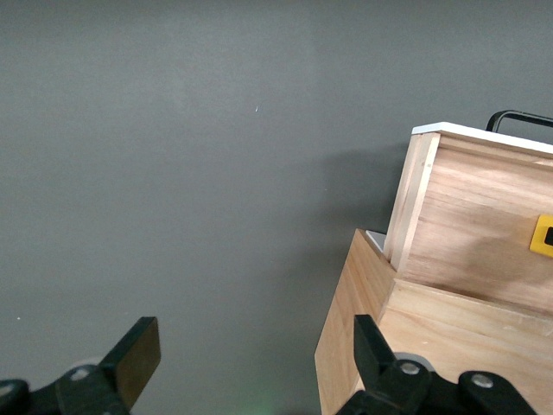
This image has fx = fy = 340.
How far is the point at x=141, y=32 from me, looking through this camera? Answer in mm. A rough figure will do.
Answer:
501
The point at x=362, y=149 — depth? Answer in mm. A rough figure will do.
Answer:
535
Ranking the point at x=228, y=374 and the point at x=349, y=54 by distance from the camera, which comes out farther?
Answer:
point at x=228, y=374
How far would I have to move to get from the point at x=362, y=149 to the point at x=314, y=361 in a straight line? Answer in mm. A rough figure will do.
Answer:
399
